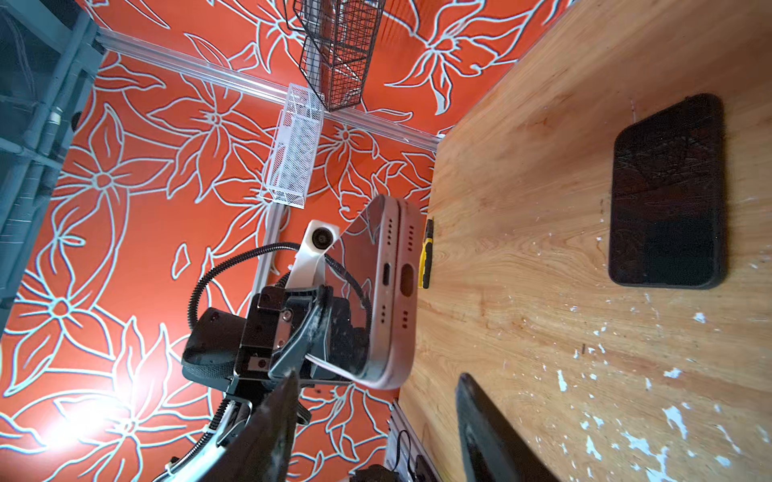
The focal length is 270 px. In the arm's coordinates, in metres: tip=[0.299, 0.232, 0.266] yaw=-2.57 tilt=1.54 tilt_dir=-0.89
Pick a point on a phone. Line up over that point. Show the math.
Phone: at (668, 211)
Spot straight below the gripper: (380, 388)
Error right in the image ~ 0.055 m
Error up in the image ~ 0.145 m
Image right, in the arm's axes = (cos(yaw), sin(yaw)) = (cos(-2.57), sin(-2.57)) = (-0.841, -0.541)
Image up, in the arm's axes = (-sin(yaw), cos(yaw)) = (0.541, -0.841)
Move = error right * image right + error up * image up = 0.055 * (-0.841, -0.541) + 0.145 * (0.541, -0.841) = (0.032, -0.152) m
Target = tip + move = (0.299, 0.232) + (0.032, -0.152) = (0.331, 0.080) m
Length of the move = sqrt(0.032**2 + (-0.152)**2) = 0.155 m
Already lined up (within 0.02 m)? 0.155 >= 0.02, so no
